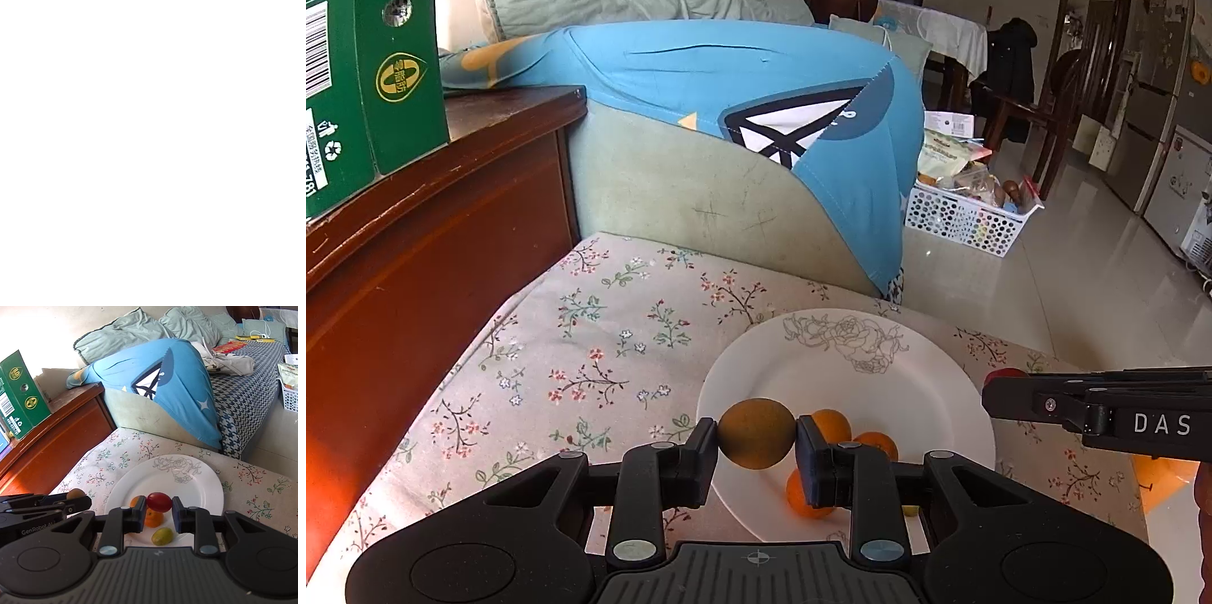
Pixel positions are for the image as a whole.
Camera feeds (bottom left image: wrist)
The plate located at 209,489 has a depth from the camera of 25.1cm.
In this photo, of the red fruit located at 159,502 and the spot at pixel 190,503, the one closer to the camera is the red fruit located at 159,502.
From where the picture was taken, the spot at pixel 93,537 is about 8.1cm away.
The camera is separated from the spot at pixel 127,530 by 9.1cm.
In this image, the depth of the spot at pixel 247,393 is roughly 45.2cm.
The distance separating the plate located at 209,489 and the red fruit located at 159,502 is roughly 14.4cm.
